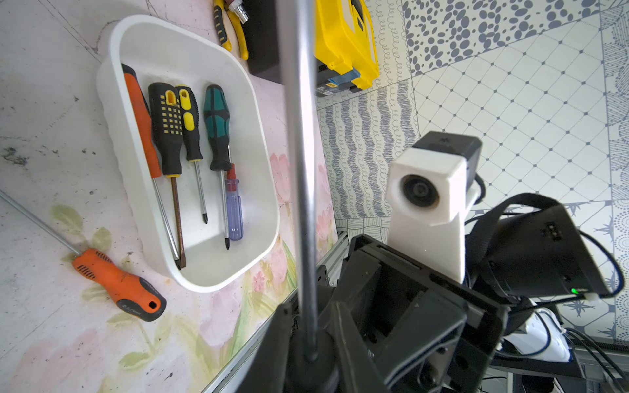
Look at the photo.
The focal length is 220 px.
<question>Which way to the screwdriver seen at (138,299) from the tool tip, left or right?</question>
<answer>Left!</answer>
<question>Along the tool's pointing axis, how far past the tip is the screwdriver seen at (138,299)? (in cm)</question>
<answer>7.3 cm from the fingertips.</answer>
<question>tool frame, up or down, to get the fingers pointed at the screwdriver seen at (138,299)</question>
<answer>You'd move down.</answer>
